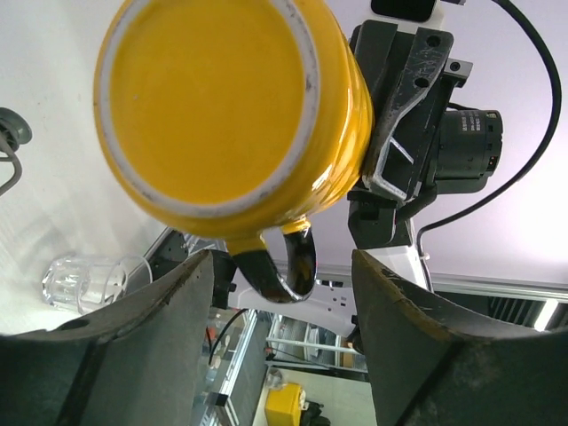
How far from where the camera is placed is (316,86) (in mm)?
87

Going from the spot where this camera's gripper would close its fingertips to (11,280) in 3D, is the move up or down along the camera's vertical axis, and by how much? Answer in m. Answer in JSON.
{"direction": "down", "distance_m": 0.049}

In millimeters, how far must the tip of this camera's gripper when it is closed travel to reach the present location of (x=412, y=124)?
115

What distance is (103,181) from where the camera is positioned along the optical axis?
462 mm

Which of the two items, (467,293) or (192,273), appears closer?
(192,273)

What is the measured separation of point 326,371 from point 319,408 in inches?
16.39

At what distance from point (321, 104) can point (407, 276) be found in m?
0.34

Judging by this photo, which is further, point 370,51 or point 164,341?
point 370,51

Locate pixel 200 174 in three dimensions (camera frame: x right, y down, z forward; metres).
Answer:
(-0.024, -0.011, 0.097)

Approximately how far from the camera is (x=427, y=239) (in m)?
0.78

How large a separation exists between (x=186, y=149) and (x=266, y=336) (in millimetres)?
4369

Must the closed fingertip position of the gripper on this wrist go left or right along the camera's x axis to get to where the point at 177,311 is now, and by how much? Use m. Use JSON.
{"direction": "left", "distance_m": 0.029}

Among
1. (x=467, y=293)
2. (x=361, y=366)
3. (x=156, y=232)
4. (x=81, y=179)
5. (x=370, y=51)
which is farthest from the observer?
(x=361, y=366)

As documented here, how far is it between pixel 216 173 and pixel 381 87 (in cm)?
13.4

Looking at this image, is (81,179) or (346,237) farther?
(346,237)

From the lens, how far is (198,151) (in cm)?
9.7

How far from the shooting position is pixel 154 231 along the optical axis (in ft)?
1.91

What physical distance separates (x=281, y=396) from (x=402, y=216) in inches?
167.24

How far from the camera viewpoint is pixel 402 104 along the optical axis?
16.9 centimetres

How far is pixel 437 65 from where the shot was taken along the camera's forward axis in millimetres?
188

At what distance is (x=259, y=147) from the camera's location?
0.305 feet

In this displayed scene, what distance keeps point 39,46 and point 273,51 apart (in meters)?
0.40

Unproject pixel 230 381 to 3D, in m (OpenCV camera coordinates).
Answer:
(-0.152, 0.450, 0.923)

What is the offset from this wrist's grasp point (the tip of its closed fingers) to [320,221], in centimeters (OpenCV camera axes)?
(8.4, 0.0, 68.1)

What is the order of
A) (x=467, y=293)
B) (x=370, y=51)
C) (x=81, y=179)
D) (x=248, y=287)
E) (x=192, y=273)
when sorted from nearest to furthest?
(x=192, y=273)
(x=370, y=51)
(x=81, y=179)
(x=248, y=287)
(x=467, y=293)

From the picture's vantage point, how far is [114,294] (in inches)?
15.91

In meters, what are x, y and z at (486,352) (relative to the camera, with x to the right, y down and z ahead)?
(0.028, 0.020, 0.048)
